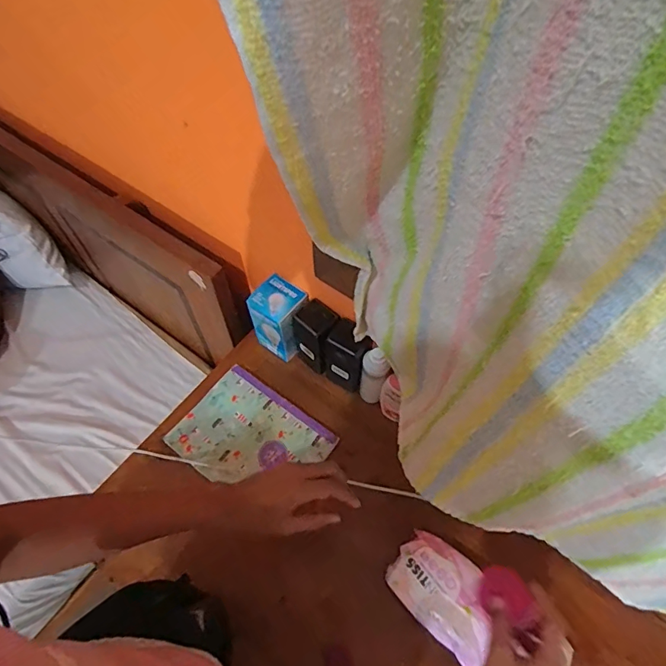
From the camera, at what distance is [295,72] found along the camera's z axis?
0.203m

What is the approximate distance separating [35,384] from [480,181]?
1067 millimetres

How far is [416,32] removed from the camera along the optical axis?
8.45 inches

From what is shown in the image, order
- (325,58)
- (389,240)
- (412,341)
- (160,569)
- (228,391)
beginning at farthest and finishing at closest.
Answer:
(228,391), (160,569), (412,341), (389,240), (325,58)

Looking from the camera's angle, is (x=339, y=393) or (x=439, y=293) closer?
(x=439, y=293)

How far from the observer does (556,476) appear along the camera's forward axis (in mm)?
308

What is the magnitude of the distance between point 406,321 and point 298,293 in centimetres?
27.6

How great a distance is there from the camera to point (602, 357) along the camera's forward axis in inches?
8.60

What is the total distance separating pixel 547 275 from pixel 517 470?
6.29 inches

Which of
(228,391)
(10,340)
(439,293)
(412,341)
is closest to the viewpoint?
(439,293)

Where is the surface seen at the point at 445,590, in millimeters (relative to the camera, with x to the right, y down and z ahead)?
(135, 308, 538)

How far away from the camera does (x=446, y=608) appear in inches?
20.70

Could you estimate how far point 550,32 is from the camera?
17.6cm

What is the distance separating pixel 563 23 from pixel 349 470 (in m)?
0.584

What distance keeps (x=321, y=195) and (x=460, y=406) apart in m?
0.204

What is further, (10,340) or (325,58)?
(10,340)

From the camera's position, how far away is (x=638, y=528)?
0.346 meters

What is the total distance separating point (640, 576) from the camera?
0.395 meters

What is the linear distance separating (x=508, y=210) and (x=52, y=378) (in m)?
1.055

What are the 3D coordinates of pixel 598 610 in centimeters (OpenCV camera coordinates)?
(34.3, 35.8, 58.0)

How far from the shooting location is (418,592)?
551 millimetres

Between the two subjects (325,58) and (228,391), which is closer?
(325,58)

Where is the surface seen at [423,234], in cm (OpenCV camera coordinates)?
(7.2, -7.8, 35.7)
